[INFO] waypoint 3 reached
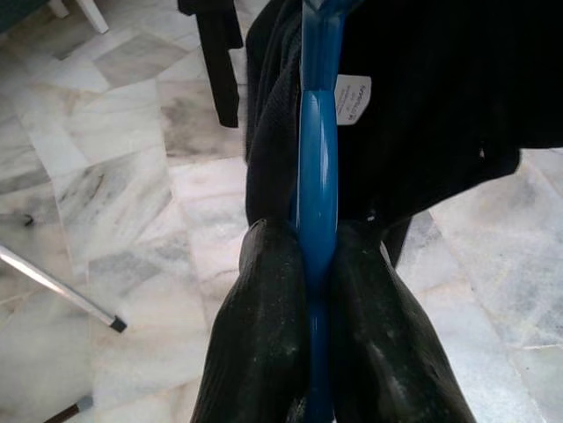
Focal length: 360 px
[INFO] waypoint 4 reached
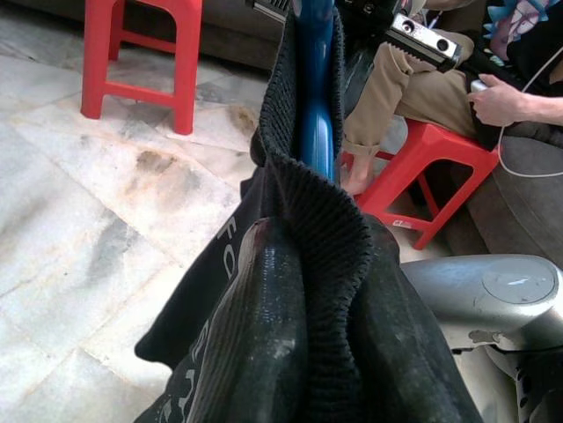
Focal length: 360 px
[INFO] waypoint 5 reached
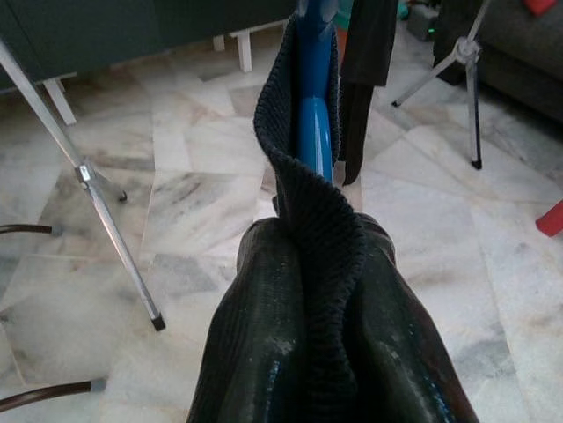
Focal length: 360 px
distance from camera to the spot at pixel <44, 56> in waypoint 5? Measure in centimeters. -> approximately 101.4 centimeters
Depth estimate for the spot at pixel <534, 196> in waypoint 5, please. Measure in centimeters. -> approximately 106.3 centimeters
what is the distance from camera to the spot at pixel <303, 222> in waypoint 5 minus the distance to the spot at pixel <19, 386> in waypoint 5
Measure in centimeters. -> approximately -64.4 centimeters
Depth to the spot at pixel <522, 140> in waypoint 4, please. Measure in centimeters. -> approximately 102.1 centimeters
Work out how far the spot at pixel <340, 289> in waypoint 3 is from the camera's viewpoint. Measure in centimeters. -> approximately 6.7 centimeters
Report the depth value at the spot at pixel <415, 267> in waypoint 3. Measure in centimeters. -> approximately 82.3 centimeters
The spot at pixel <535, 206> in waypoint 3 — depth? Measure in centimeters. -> approximately 88.0 centimeters
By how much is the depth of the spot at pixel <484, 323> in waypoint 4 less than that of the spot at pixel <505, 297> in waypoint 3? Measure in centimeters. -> 50.1 centimeters
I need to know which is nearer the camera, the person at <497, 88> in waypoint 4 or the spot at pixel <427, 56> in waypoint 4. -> the spot at pixel <427, 56> in waypoint 4
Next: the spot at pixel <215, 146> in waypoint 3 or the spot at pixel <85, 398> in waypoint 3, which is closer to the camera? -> the spot at pixel <85, 398> in waypoint 3
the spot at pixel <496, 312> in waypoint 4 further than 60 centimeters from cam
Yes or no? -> no
